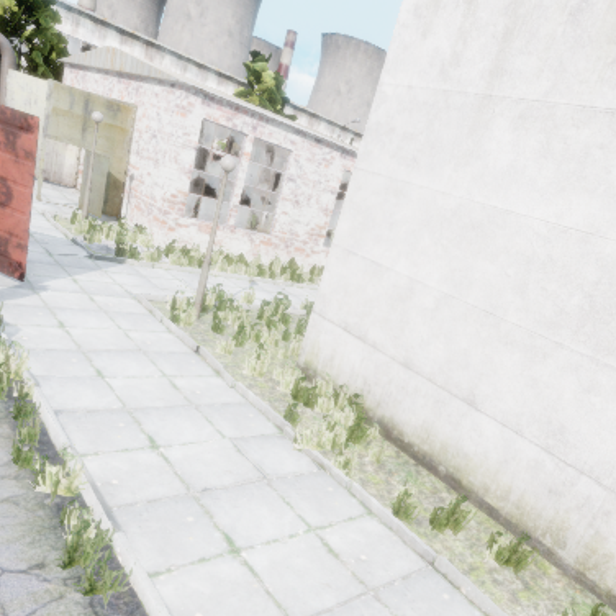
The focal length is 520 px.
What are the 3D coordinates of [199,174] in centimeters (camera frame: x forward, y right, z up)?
(2827, -541, 646)

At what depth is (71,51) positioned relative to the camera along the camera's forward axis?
6215 centimetres

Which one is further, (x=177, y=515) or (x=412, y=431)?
(x=412, y=431)

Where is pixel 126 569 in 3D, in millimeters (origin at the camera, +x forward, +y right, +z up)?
(4349, -1571, -2286)

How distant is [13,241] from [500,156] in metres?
8.96

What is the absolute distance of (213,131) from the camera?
1068 inches

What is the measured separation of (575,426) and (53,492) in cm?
594

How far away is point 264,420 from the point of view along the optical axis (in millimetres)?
8000

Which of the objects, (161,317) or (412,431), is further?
(161,317)

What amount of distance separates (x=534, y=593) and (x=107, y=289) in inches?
412

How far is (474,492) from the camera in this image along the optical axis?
7.16 metres

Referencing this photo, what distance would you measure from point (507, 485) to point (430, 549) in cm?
183

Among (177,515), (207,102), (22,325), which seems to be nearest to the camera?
(177,515)

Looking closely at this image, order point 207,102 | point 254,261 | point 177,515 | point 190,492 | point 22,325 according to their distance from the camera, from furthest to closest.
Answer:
point 254,261 > point 207,102 > point 22,325 > point 190,492 > point 177,515

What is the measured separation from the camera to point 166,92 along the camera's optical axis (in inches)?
723

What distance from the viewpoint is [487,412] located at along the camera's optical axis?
23.5ft

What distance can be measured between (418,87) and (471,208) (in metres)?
2.28

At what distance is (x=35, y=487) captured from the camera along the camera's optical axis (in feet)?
16.7

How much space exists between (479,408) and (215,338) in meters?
5.86

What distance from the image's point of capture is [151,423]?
22.9ft

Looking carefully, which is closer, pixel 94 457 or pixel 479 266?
pixel 94 457

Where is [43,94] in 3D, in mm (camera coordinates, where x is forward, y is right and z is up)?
(23835, -10768, 8475)

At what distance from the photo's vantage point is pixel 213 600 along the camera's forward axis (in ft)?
14.1
